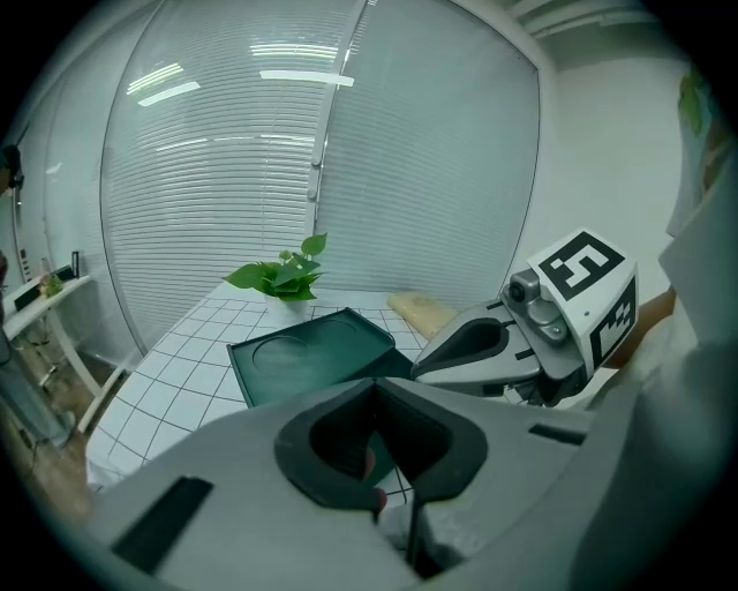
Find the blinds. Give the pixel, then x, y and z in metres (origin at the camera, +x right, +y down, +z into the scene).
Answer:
(231, 172), at (-0.475, -0.418, 0.425)

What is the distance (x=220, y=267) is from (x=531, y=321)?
83.8 cm

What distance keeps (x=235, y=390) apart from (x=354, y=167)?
68.1 cm

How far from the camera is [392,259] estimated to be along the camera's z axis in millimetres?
689

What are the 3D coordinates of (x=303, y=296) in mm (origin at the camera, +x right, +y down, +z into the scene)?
(-134, 2, 336)

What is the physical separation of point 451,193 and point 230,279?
31.42 inches

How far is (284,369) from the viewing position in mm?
217

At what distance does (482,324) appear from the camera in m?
0.149

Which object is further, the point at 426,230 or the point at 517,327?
the point at 426,230

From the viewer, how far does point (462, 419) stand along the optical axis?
51 mm

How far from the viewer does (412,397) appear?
0.262 ft

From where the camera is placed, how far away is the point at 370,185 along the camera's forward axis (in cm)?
55.1

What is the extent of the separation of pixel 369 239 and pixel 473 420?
639mm

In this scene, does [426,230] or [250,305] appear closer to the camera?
[250,305]

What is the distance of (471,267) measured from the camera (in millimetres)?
800

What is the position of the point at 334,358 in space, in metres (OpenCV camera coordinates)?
(-0.055, 0.098, 0.258)

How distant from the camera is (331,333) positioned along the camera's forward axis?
0.312 metres

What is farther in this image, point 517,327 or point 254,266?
point 254,266
